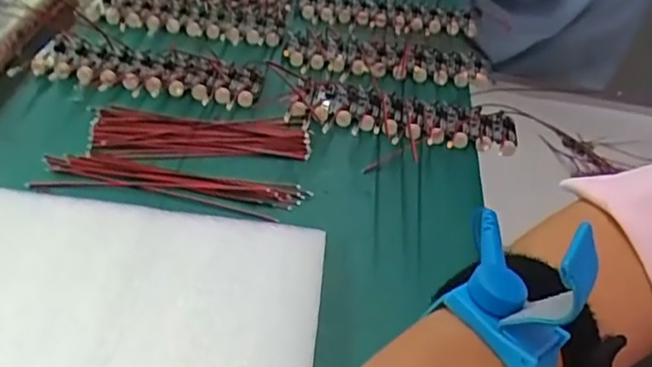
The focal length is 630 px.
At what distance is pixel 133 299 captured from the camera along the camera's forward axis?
0.952 feet

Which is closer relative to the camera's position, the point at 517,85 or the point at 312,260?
the point at 312,260

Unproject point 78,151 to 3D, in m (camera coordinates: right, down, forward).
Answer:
(-0.149, -0.020, 0.381)

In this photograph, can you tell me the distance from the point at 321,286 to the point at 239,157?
0.388 ft

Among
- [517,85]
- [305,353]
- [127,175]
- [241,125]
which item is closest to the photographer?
[305,353]

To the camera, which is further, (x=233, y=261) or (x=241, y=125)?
(x=241, y=125)

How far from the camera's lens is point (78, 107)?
0.412m

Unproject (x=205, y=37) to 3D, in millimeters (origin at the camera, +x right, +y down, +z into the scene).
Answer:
(-96, -117, 507)

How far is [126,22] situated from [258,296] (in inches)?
11.61

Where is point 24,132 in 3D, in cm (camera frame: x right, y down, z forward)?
(-18.6, -3.1, 39.0)

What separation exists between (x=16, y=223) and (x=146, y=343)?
0.101 meters

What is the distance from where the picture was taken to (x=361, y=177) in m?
0.387

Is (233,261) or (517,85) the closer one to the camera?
(233,261)

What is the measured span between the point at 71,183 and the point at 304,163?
0.136 m

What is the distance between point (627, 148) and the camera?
2.907 ft

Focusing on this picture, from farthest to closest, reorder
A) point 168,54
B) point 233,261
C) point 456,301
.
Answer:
1. point 168,54
2. point 233,261
3. point 456,301

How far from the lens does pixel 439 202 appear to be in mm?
389

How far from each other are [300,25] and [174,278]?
29.0 cm

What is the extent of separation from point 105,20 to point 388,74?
0.755ft

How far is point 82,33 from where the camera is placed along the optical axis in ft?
1.522

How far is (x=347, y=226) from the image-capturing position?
1.163 feet

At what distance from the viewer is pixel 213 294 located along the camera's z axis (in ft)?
0.973

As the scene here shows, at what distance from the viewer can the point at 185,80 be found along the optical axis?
1.467ft
